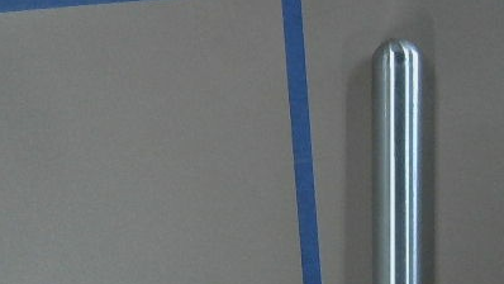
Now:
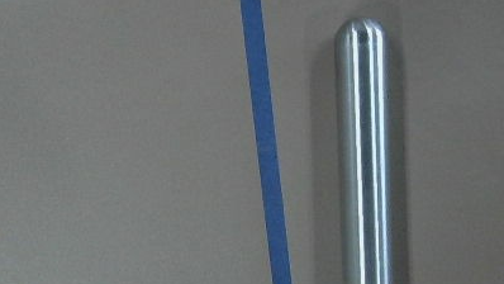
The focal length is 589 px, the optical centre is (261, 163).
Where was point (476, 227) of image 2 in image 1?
[500, 241]
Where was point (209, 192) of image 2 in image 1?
[247, 200]
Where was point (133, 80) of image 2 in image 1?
[179, 92]
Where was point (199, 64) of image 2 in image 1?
[242, 78]
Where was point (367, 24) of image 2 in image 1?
[404, 45]
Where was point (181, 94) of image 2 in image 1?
[224, 106]
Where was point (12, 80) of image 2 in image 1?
[63, 88]
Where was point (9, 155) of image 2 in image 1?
[57, 159]
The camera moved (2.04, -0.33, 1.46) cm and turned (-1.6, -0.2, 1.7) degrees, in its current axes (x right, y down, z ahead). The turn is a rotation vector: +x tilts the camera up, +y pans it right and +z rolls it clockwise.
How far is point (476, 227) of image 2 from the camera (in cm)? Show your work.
Same point in image 1: (500, 241)
Lens distortion: small
Corrected for the turn = (500, 241) rotated by (1.6, 0.2, -1.7) degrees = (504, 217)
Shift in x = 504 - 476 = 28 px
Pixels from centre = 504 - 261 = 243 px
Depth = (focal length * move right - pixels from centre * move ahead) / shift = (589 * 2.04 - 243 * 1.46) / 28 = (1201.56 - 354.78) / 28 = 846.78 / 28 = 30.2 cm
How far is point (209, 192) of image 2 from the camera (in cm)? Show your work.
Same point in image 1: (247, 200)
Lens distortion: small
Corrected for the turn = (247, 200) rotated by (1.6, 0.2, -1.7) degrees = (250, 184)
Shift in x = 250 - 209 = 41 px
Pixels from centre = 250 - 261 = -11 px
Depth = (focal length * move right - pixels from centre * move ahead) / shift = (589 * 2.04 - (-11) * 1.46) / 41 = (1201.56 - (-16.06)) / 41 = 1217.62 / 41 = 29.7 cm
